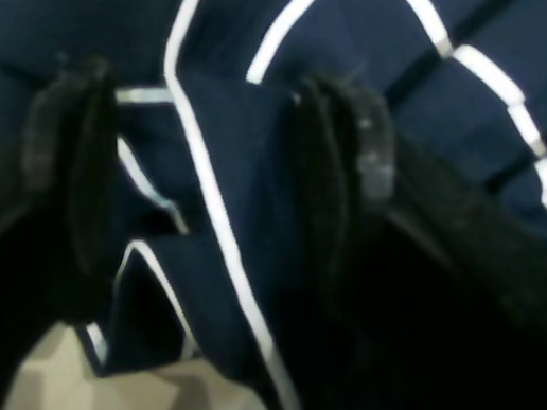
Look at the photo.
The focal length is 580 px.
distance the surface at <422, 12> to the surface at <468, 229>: 7.5cm
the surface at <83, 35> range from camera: 12.6cm
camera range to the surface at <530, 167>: 13.9cm
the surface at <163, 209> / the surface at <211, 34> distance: 4.3cm
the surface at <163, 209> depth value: 13.8cm
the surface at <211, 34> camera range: 12.4cm
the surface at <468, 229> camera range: 7.4cm
